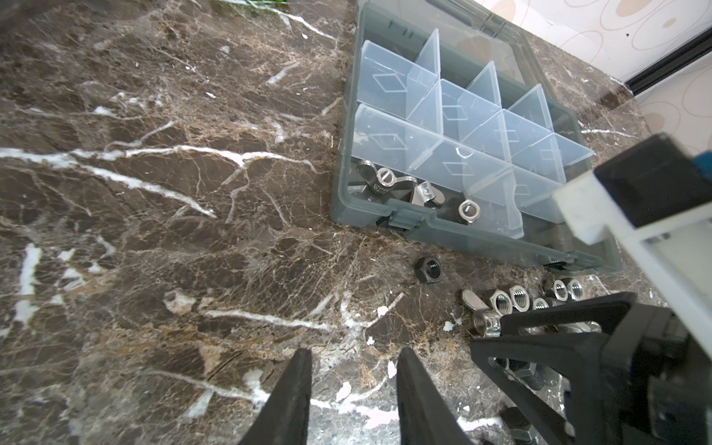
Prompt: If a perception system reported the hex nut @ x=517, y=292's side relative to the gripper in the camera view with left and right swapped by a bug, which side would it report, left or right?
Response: left

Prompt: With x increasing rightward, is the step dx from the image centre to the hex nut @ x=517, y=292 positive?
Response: yes

